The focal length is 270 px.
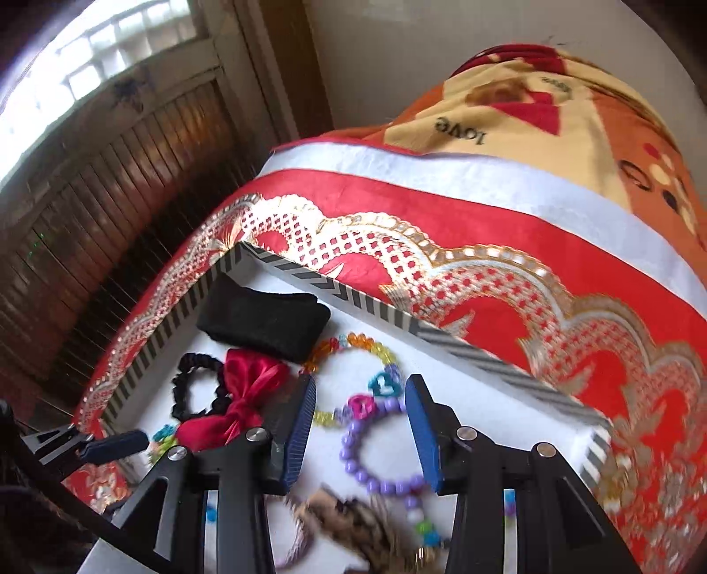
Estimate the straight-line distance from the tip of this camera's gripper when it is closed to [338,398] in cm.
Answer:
5.2

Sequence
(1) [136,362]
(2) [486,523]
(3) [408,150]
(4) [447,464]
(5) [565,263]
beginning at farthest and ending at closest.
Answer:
(3) [408,150] > (1) [136,362] > (5) [565,263] > (4) [447,464] > (2) [486,523]

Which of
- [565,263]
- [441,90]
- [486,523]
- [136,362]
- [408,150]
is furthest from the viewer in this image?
[441,90]

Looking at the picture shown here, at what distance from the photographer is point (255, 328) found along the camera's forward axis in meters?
0.186

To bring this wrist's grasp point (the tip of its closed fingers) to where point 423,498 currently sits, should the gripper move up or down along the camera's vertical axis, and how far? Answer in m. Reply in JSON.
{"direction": "down", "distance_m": 0.074}

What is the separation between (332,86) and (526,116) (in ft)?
1.574

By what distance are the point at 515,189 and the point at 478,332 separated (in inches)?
4.91

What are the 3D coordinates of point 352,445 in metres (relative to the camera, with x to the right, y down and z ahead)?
(-0.002, 0.081, 0.153)

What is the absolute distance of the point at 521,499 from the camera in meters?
0.053

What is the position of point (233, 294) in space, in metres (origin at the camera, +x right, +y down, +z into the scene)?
(-0.098, -0.015, 0.201)

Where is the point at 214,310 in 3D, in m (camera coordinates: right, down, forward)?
(-0.112, -0.002, 0.196)

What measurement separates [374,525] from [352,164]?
0.961ft

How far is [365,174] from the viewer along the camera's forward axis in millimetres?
239

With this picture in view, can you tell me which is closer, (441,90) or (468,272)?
(468,272)

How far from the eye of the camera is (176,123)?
0.298 meters

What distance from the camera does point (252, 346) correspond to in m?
0.186

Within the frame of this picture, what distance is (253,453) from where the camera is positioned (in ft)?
0.222

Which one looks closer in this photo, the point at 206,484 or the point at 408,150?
the point at 206,484

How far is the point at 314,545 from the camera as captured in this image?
0.122m

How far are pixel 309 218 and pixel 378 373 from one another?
160mm

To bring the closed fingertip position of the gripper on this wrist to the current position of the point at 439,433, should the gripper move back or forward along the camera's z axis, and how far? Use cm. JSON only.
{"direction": "back", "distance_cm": 5.3}

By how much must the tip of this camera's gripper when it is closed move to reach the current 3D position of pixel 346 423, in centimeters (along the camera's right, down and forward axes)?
(-0.7, 3.5, 3.6)

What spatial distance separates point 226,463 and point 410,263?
176mm

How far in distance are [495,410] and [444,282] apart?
0.096 m

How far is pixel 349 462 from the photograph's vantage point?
0.147m

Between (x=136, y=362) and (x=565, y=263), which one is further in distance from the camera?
(x=136, y=362)

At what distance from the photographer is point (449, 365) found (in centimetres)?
17.3
